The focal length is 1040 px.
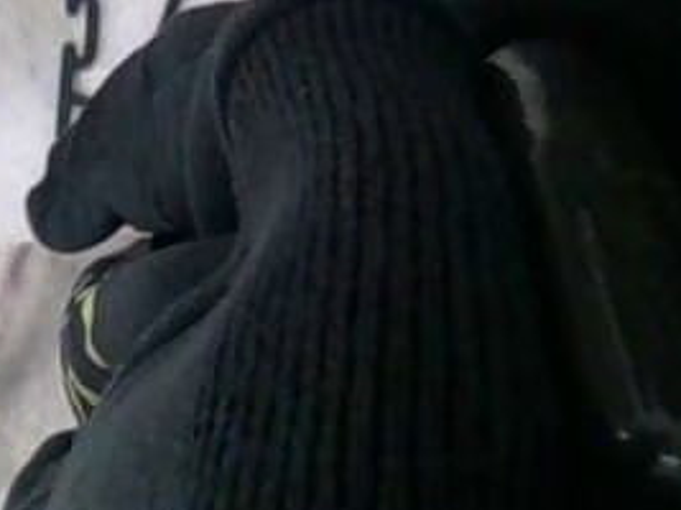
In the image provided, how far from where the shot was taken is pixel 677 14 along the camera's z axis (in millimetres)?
83

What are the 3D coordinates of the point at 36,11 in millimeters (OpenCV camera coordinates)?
(-202, -162, 663)

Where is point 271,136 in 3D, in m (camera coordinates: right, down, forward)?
(-0.005, -0.009, 0.073)

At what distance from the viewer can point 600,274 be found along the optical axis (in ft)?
0.211

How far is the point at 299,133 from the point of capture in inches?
2.74

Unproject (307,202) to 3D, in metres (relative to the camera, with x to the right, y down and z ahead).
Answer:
(-0.002, -0.003, 0.065)

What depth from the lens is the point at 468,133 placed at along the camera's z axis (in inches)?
2.70

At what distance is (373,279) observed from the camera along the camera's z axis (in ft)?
0.203

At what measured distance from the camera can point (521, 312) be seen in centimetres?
6.4

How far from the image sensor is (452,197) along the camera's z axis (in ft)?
0.211

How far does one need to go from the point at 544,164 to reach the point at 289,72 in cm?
1.9

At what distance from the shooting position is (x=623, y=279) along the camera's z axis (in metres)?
0.064

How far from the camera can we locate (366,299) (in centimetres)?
6.2
